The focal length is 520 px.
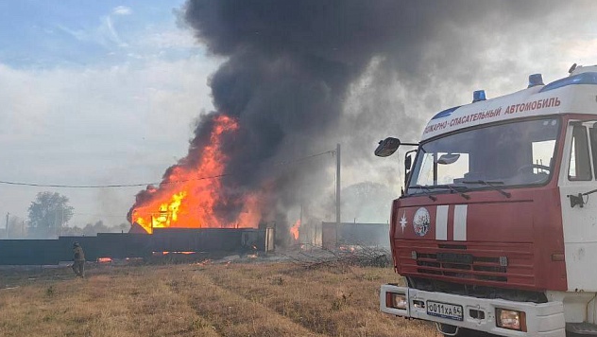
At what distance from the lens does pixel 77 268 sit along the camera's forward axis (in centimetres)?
2632

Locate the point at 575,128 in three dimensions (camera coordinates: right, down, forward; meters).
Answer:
(2.79, -0.40, 5.17)

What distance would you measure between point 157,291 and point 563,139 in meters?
14.7

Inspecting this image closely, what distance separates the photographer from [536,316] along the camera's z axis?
15.3ft

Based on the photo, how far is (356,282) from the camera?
1638cm

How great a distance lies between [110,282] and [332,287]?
1079 centimetres

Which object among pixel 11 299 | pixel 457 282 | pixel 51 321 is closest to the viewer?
pixel 457 282

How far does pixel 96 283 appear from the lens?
21.1 metres

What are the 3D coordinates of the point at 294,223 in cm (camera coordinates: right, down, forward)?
(-40, 539, 5115)

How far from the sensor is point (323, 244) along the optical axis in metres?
40.2

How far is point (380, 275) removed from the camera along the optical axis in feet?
58.8

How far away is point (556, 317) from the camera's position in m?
4.75

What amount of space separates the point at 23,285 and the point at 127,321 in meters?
13.5

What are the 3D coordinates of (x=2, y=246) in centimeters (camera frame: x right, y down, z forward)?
(-2128, 559, 3828)

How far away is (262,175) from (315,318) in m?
38.1

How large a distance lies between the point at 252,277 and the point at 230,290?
4.12 meters

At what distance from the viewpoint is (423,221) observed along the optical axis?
6023 mm

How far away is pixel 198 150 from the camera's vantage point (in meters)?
50.1

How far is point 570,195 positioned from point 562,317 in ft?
3.71

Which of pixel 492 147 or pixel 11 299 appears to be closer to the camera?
pixel 492 147

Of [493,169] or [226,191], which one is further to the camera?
[226,191]

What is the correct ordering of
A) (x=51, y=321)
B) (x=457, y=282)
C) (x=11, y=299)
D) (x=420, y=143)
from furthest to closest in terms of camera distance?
1. (x=11, y=299)
2. (x=51, y=321)
3. (x=420, y=143)
4. (x=457, y=282)

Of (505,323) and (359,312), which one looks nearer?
(505,323)
